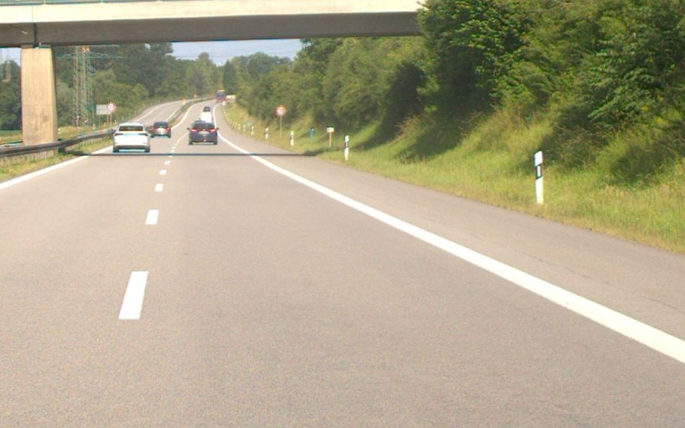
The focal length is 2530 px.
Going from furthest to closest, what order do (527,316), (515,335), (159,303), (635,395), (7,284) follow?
(7,284)
(159,303)
(527,316)
(515,335)
(635,395)

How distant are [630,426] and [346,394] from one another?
1992 mm

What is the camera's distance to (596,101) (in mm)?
66735

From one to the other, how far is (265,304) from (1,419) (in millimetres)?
7792

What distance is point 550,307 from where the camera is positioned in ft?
66.6

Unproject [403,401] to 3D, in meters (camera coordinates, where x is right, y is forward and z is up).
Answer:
(0.33, 13.70, -1.00)

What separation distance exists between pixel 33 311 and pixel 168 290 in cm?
252

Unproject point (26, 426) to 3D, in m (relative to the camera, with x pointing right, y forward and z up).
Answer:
(-1.54, 12.32, -1.03)

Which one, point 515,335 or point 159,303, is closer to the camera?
point 515,335

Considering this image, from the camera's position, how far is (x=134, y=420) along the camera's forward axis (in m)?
12.7

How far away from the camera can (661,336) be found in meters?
17.6

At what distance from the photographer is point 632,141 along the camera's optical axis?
56502 mm

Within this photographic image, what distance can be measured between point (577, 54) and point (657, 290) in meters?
49.7

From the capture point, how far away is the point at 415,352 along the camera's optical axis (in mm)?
16236

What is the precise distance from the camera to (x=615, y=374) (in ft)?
49.0

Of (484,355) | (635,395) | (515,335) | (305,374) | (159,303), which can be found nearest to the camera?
(635,395)

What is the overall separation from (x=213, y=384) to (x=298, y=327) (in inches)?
159

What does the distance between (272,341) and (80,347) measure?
1342 millimetres

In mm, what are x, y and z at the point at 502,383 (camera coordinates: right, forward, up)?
(913, 14511, -955)

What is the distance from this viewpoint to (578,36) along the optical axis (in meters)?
71.8

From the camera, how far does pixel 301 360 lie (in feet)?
52.2

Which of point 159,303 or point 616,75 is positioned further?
point 616,75

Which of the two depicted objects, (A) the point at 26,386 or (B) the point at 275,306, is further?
(B) the point at 275,306
